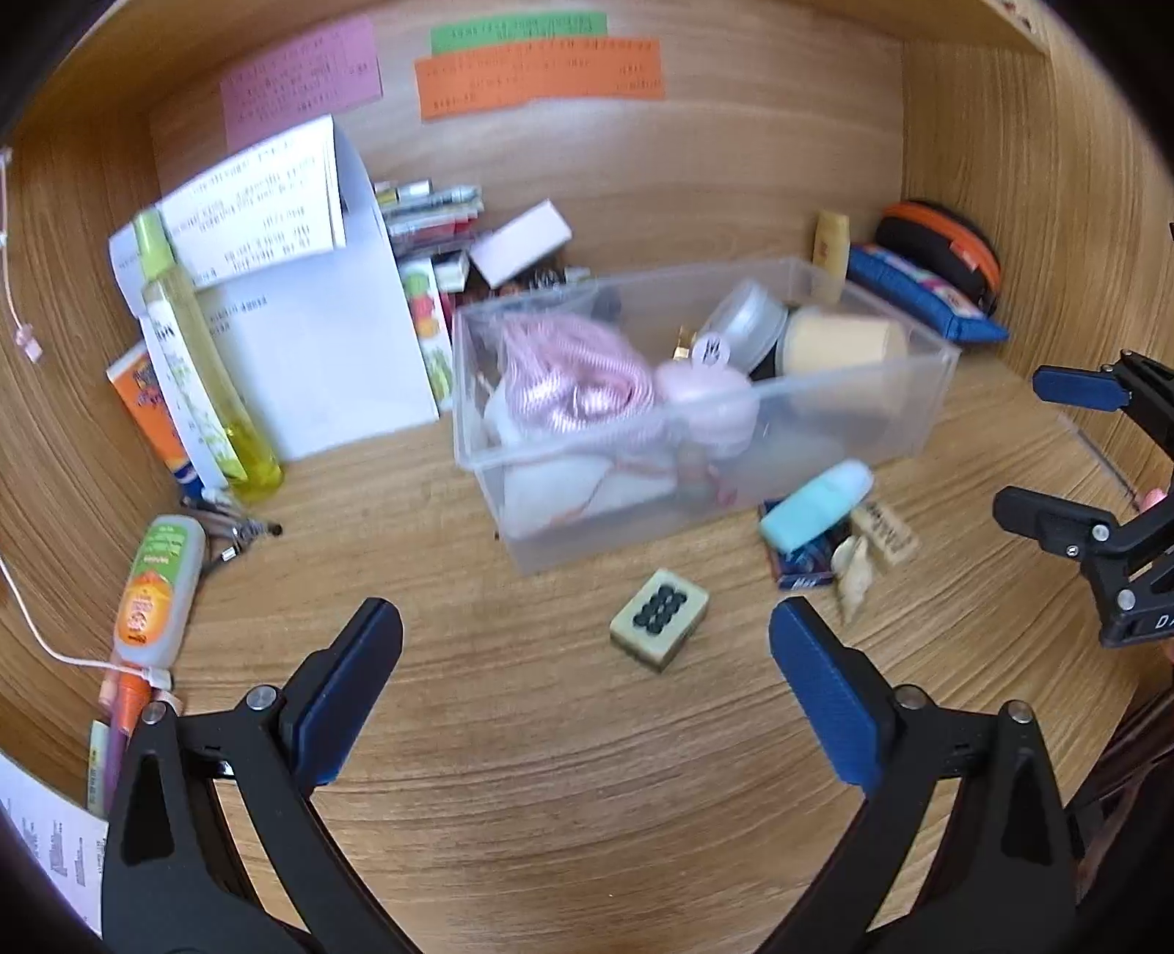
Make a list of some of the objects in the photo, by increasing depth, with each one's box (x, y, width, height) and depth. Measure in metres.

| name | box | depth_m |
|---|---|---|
| wooden domino | [610, 569, 99, 102] | 0.157 |
| clear plastic bin | [453, 259, 505, 313] | 0.173 |
| dark blue small box | [759, 500, 92, 91] | 0.178 |
| wooden domino | [850, 499, 69, 69] | 0.178 |
| pink yarn bundle | [502, 314, 154, 119] | 0.189 |
| blue pouch | [848, 244, 161, 99] | 0.294 |

